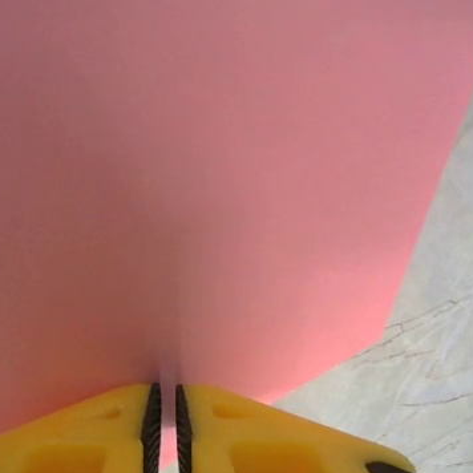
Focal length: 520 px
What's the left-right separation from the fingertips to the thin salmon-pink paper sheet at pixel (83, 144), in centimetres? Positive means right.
-1.2
